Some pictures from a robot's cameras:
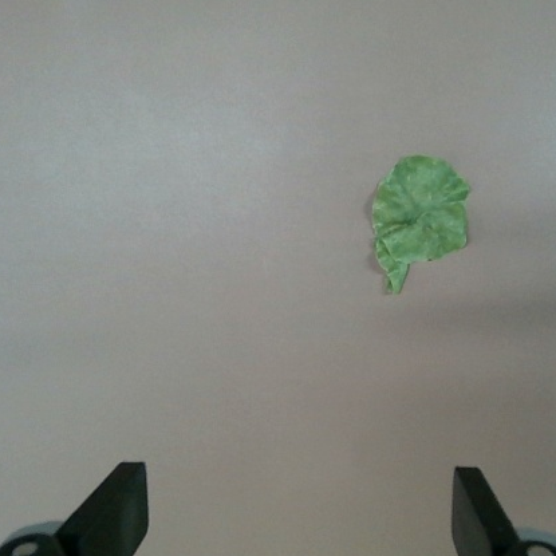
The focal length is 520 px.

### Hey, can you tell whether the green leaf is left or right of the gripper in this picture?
Right.

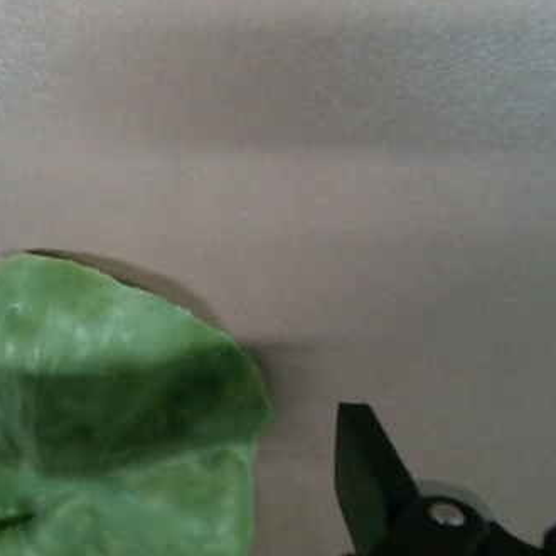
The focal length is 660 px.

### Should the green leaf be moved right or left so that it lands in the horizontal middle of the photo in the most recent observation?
Right.

